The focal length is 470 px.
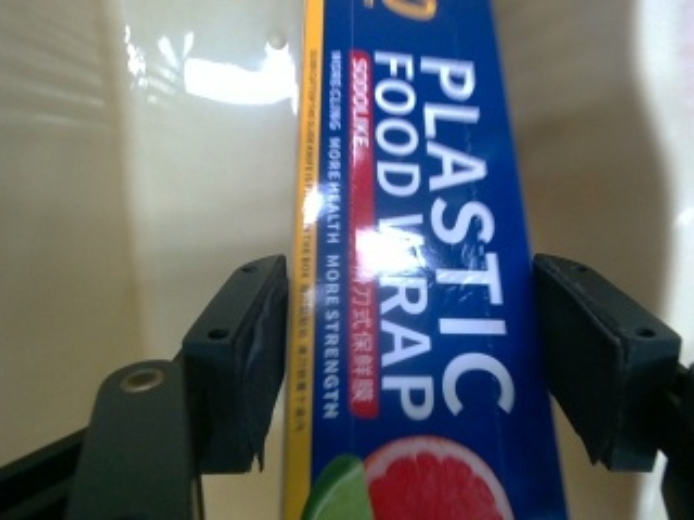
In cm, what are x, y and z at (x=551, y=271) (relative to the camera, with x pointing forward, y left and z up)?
(8.9, -4.0, -0.2)

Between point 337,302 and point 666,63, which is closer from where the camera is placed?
point 337,302

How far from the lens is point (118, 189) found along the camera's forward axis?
19.8 centimetres

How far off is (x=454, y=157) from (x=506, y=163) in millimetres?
13

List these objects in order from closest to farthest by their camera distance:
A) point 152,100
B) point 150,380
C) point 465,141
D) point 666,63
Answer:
point 150,380 < point 465,141 < point 152,100 < point 666,63

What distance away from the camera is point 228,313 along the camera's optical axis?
0.08m

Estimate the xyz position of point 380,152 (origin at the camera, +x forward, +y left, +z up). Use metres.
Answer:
(0.095, -0.007, 0.022)

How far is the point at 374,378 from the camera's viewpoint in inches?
3.21

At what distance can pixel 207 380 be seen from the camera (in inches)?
2.84

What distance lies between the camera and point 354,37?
0.10 metres

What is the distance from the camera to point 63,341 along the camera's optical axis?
155mm

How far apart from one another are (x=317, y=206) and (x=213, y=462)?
1.86 inches

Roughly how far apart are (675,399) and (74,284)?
0.560ft

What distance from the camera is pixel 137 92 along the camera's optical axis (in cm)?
20.3

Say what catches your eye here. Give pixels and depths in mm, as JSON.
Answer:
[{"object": "bin", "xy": [35, 217], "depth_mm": 142}]

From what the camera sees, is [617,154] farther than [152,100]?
Yes

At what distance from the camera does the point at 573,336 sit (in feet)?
0.27

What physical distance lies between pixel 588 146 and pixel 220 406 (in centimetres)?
24.0
